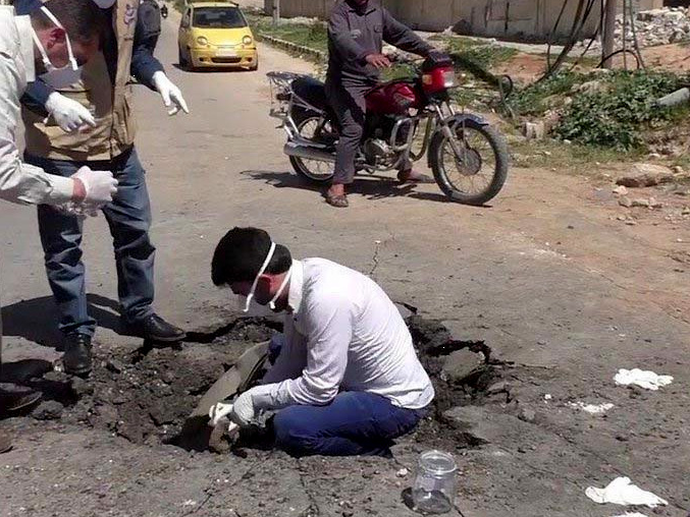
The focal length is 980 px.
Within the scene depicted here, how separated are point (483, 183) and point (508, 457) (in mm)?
4787

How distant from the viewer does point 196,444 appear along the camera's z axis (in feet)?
12.9

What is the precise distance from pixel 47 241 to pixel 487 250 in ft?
10.4

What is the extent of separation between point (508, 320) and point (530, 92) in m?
9.02

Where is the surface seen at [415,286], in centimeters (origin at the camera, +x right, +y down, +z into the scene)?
(42, 17, 587)

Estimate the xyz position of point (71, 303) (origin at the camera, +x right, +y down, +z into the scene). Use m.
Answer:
(-1.29, 0.21, 4.59)

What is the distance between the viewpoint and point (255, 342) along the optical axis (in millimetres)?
5137

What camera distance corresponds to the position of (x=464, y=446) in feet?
12.7

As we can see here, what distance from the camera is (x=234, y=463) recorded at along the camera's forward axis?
3.64 m

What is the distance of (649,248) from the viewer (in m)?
6.80

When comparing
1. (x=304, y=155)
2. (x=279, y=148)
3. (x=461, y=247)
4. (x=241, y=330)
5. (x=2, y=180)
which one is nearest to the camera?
(x=2, y=180)

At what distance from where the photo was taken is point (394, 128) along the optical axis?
8406mm

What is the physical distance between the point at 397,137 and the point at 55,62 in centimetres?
521

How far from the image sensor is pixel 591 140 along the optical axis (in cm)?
1083

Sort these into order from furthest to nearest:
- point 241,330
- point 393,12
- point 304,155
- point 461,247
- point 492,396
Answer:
point 393,12 > point 304,155 > point 461,247 > point 241,330 > point 492,396

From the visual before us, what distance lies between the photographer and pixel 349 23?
8052mm

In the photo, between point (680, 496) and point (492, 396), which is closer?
point (680, 496)

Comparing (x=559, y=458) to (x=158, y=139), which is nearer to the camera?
(x=559, y=458)

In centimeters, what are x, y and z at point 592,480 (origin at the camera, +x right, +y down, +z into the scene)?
(89, 80, 352)

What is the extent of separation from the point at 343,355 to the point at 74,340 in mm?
1676

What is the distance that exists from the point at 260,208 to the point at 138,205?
335cm

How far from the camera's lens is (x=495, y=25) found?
31.6 m

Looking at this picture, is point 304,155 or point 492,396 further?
point 304,155
